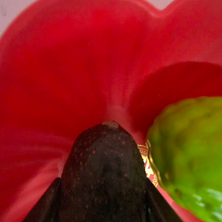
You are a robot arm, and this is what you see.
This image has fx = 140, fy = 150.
The distance from the fingertips to the blackish avocado at pixel column 104, row 157 is 3.8 cm.
Compared with the jaws, the lime-green lumpy fruit at pixel column 221, row 164 is off to the right.
Measured from the camera, the lime-green lumpy fruit at pixel column 221, row 164 is 6.4 cm away.
